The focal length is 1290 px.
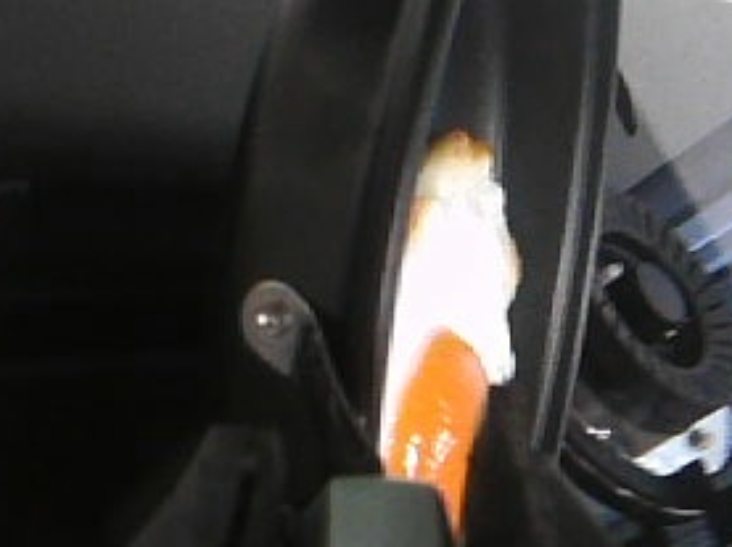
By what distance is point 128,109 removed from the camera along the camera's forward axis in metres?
0.47

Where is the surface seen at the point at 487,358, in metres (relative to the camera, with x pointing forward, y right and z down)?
(0.231, 0.022, 0.015)

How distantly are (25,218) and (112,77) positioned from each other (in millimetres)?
89

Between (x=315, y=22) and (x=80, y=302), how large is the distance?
0.829 ft

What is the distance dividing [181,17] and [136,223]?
123 millimetres

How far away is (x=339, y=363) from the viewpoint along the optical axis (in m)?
0.15

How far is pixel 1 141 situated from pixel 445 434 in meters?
0.26

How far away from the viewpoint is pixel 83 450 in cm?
37.3

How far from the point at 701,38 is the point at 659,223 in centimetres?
34.8

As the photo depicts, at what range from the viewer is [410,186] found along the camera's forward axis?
6.20 inches

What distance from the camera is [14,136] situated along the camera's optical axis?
0.42 metres

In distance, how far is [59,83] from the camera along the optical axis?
454 mm

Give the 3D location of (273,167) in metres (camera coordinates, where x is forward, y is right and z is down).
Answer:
(0.162, -0.012, -0.013)

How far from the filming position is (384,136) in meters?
0.15

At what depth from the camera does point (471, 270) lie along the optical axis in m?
0.23

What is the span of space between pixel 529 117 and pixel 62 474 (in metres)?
0.17

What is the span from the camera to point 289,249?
0.16 meters

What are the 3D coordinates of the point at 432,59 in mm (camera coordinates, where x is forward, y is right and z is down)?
(160, 8, -27)
